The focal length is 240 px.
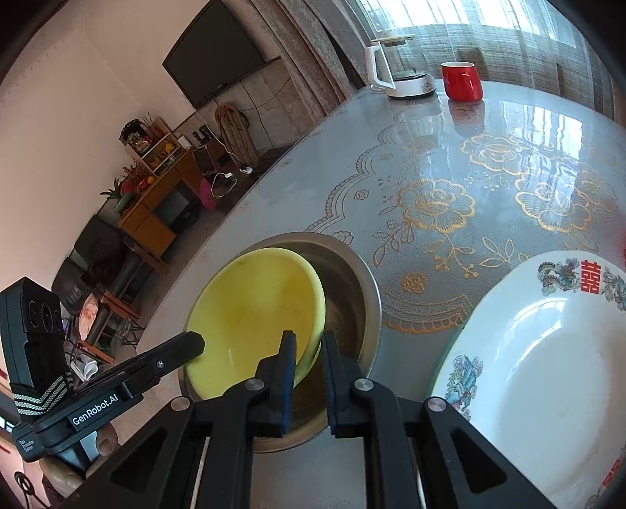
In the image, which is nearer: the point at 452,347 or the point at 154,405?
the point at 452,347

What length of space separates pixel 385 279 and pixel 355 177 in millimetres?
177

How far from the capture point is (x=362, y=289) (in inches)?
5.82

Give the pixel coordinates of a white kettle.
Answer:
[398,66]

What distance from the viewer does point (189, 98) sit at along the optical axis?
1.46m

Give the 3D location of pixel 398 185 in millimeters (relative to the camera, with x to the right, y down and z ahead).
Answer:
(111, -108, 266)

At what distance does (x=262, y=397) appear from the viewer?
2.90 inches

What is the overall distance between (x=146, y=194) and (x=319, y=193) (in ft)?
8.32

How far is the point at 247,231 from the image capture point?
1.160 feet

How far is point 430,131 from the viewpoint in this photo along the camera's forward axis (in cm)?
30.9

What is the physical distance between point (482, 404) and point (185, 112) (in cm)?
266.8

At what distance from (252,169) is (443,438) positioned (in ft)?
5.98

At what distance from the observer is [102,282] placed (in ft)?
6.29

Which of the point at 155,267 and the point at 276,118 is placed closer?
the point at 276,118

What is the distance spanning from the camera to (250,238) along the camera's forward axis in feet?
1.11

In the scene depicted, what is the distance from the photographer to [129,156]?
77.73 inches

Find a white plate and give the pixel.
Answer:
(547, 371)

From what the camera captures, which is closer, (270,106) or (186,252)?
(270,106)

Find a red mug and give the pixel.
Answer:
(462, 80)

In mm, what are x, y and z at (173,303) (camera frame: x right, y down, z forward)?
(-218, 48, 343)
